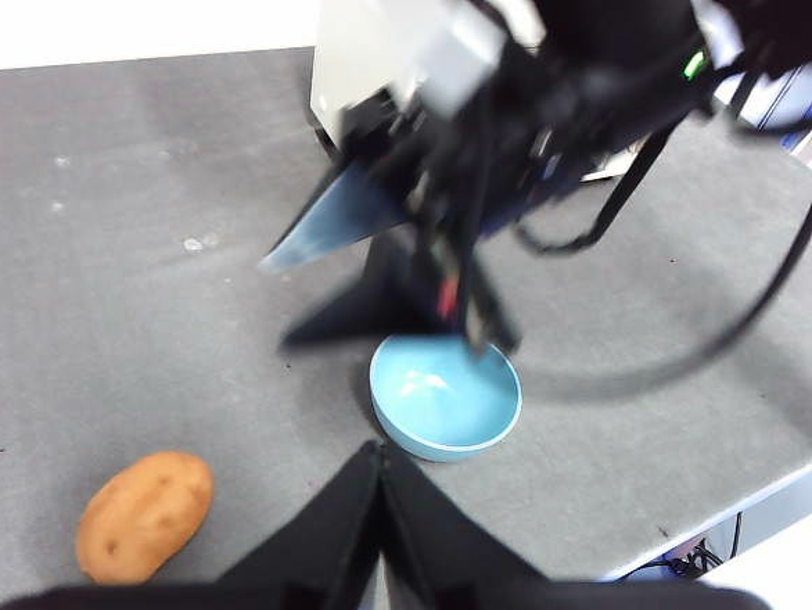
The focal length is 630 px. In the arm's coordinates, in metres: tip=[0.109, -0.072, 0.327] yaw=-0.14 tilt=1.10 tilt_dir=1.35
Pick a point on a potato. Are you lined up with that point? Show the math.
Potato: at (144, 516)
Where the gripper would land if it went straight down: below the picture
Offset right in the picture ≈ -0.105 m
Offset up in the picture ≈ 0.115 m
Picture right, in the arm's axes = (cos(yaw), sin(yaw)) = (cos(-0.14), sin(-0.14)) = (0.990, -0.140)
Picture up, in the arm's axes = (-sin(yaw), cos(yaw)) = (0.140, 0.990)
Move = offset right · picture right + offset up · picture up = -0.105 · (0.990, -0.140) + 0.115 · (0.140, 0.990) = (-0.088, 0.129) m
Goal = tip + move = (0.109, -0.072) + (-0.088, 0.129) = (0.021, 0.057) m
Distance to move = √((-0.088)² + 0.129²) = 0.156 m
Lined up (within 0.02 m)? 0.156 ≥ 0.02, so no
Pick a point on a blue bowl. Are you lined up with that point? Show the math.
Blue bowl: at (444, 395)
Where the gripper would land if it went straight down: below the picture
Offset right in the picture ≈ 0.103 m
Offset up in the picture ≈ 0.261 m
Picture right, in the arm's axes = (cos(yaw), sin(yaw)) = (cos(-0.14), sin(-0.14)) = (0.990, -0.140)
Picture up, in the arm's axes = (-sin(yaw), cos(yaw)) = (0.140, 0.990)
Move = offset right · picture right + offset up · picture up = 0.103 · (0.990, -0.140) + 0.261 · (0.140, 0.990) = (0.139, 0.244) m
Goal = tip + move = (0.109, -0.072) + (0.139, 0.244) = (0.248, 0.172) m
Distance to move = √(0.139² + 0.244²) = 0.281 m
Lined up (within 0.02 m)? 0.281 ≥ 0.02, so no
